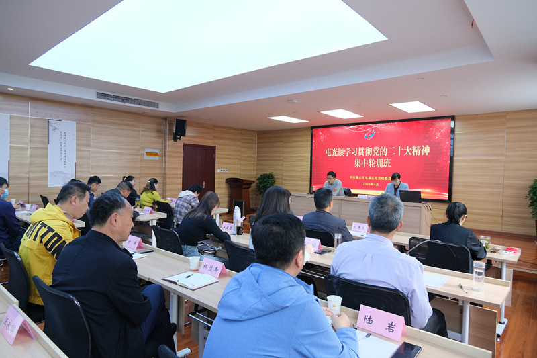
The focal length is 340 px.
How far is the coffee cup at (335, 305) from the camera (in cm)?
173.2
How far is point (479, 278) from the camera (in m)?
2.09
